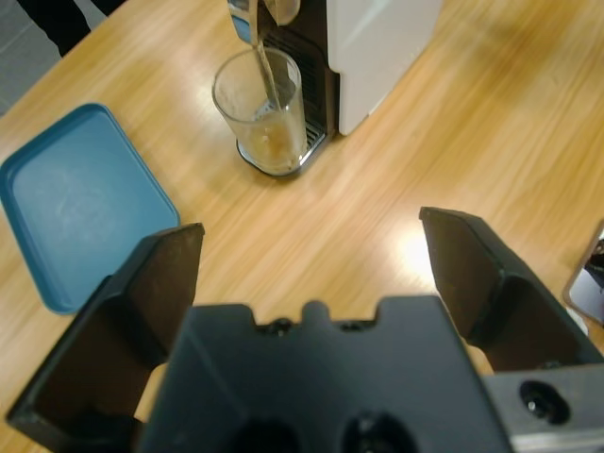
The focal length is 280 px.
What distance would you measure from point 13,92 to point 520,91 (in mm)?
2182

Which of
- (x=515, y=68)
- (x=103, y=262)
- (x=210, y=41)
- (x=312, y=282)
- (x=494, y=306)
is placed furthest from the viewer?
(x=210, y=41)

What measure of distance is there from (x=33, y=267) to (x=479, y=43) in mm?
601

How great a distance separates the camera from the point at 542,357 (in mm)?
65

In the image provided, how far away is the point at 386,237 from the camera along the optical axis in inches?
11.74

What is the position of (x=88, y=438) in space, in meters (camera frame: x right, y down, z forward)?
(-0.044, 0.039, 0.055)

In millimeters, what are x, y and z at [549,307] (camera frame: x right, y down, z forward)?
(56, 14, 64)

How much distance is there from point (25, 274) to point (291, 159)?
0.34 m

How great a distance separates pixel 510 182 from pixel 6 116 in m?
0.67

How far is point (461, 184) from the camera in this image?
305 millimetres

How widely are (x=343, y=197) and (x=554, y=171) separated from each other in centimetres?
23.0

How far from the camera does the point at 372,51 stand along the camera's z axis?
0.797 feet

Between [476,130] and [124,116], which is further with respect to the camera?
[124,116]

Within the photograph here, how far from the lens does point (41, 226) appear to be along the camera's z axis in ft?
1.09

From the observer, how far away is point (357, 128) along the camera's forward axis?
33.2cm

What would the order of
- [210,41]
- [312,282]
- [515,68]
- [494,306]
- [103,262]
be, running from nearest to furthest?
[494,306]
[312,282]
[103,262]
[515,68]
[210,41]

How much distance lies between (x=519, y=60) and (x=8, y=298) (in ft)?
2.22

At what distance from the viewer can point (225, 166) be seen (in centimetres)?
33.4

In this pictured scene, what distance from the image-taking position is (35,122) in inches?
14.74

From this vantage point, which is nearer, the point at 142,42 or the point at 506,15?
the point at 506,15

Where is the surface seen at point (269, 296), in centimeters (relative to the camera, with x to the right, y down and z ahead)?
(-4.1, 5.5, 29.3)

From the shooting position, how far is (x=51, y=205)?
1.110ft

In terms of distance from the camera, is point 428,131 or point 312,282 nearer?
point 312,282
